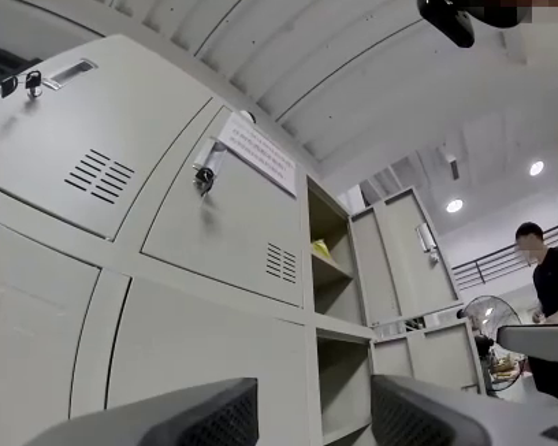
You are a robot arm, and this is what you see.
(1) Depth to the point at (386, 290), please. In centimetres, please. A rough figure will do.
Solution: 50 centimetres
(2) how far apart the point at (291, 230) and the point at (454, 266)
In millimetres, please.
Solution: 6728 millimetres
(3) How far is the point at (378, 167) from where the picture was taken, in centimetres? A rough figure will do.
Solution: 149 centimetres
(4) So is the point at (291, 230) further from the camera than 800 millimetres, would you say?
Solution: no
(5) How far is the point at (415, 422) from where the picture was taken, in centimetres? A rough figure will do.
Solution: 5 centimetres
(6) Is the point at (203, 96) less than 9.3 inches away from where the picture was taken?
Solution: no
